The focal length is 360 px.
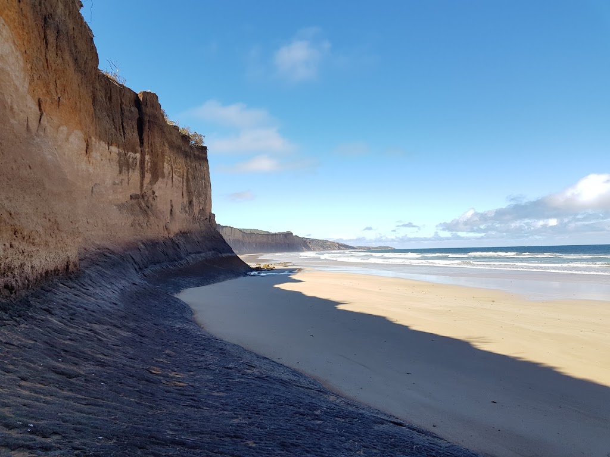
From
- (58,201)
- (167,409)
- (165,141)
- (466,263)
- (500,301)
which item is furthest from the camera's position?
(466,263)

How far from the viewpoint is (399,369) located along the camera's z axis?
539 centimetres

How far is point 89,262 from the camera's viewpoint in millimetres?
7469

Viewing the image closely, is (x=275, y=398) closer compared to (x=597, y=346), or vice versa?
(x=275, y=398)

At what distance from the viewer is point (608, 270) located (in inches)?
960

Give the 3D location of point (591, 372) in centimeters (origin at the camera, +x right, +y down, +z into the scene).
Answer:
(437, 219, 546)

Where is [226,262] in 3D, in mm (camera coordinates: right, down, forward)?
(-4394, 1921, 20078)

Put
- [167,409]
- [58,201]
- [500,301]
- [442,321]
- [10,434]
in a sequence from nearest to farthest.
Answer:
1. [10,434]
2. [167,409]
3. [58,201]
4. [442,321]
5. [500,301]

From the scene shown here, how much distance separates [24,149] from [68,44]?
406cm

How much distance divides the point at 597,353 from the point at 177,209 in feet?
51.1

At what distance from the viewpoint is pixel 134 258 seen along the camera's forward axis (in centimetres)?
1097

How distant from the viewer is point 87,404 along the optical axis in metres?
2.46

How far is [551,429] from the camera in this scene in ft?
12.4

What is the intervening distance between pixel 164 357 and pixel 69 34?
756 cm

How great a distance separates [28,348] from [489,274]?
82.3 feet

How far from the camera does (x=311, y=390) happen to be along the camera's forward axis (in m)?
4.23

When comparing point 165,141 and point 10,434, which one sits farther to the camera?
point 165,141

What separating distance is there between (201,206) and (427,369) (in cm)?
1689

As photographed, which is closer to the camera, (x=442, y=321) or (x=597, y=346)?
(x=597, y=346)

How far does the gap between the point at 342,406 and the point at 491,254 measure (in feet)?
199

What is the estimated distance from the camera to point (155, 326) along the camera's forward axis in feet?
19.3

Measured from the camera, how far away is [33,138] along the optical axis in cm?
557

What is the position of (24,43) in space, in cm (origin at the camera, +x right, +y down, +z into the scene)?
(-462, -306, 590)
